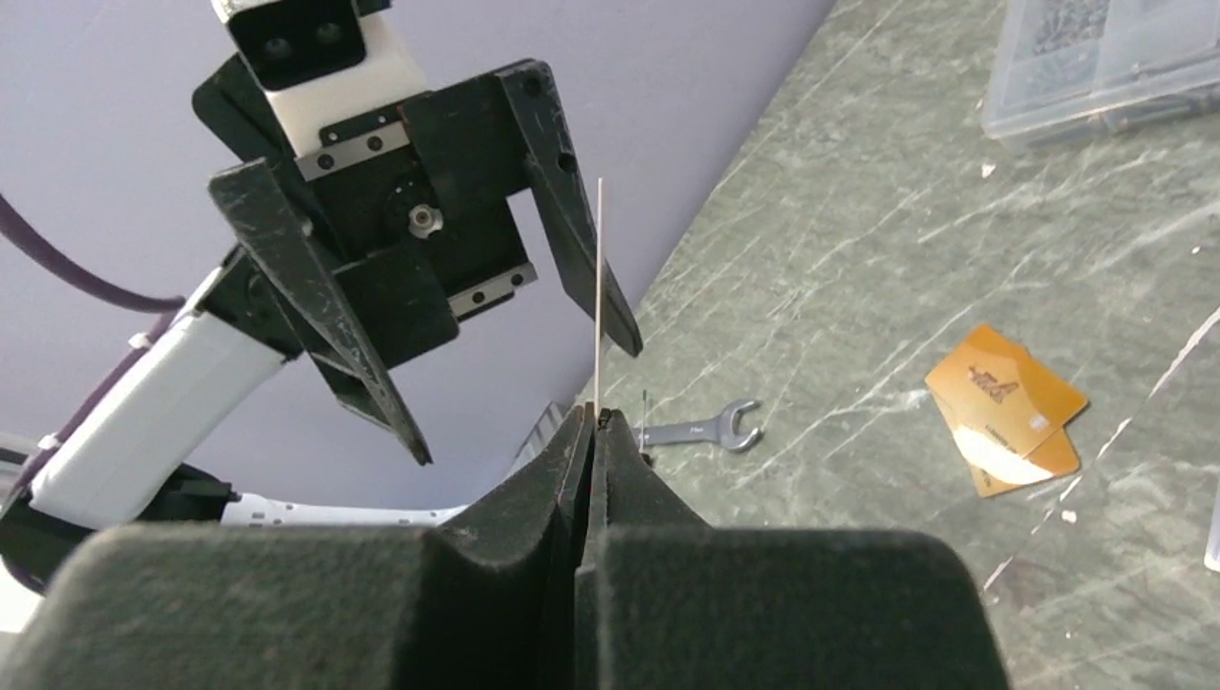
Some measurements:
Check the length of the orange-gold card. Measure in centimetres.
10.6
